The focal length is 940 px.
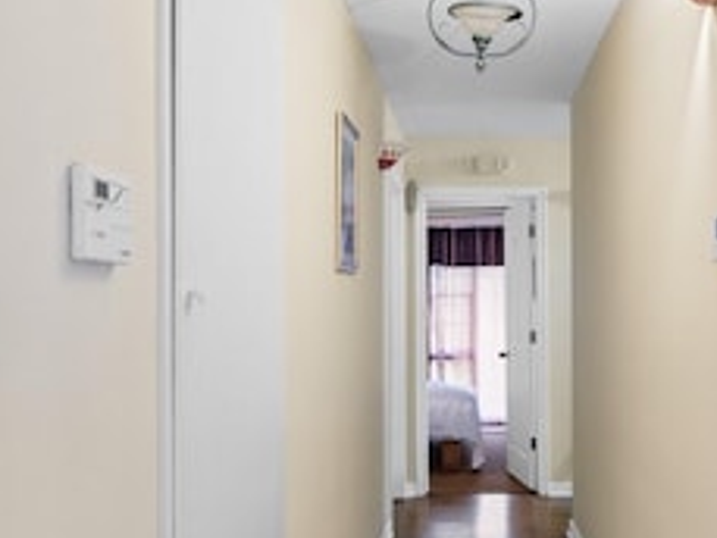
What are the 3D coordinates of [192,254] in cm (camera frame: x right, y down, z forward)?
(-26, -2, 161)

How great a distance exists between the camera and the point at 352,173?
3514mm

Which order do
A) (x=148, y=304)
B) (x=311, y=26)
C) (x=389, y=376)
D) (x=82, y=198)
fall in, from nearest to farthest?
(x=82, y=198)
(x=148, y=304)
(x=311, y=26)
(x=389, y=376)

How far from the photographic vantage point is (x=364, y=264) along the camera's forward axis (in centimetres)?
399

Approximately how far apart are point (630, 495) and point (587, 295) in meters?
1.38

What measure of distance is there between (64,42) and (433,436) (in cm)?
600

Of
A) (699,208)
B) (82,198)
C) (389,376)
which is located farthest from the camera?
(389,376)

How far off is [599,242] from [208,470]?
2.53 m

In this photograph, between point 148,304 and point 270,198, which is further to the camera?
point 270,198

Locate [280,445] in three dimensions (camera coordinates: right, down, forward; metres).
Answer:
(-0.17, 0.42, 2.25)

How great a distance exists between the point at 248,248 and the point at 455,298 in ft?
25.2

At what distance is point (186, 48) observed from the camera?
1.57 m

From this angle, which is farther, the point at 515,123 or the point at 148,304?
the point at 515,123

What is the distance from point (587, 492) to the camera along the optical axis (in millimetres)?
4222

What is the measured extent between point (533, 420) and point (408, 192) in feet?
5.74

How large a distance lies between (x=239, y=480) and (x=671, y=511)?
1.20 metres

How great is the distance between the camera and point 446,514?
549 cm

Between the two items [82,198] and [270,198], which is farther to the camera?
[270,198]

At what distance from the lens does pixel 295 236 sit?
254 centimetres

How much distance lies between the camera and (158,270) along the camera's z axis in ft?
4.82

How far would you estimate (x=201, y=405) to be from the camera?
5.39 feet

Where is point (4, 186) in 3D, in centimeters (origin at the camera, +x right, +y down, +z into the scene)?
(-35, -8, 103)

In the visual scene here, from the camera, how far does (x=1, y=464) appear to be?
1.01 m
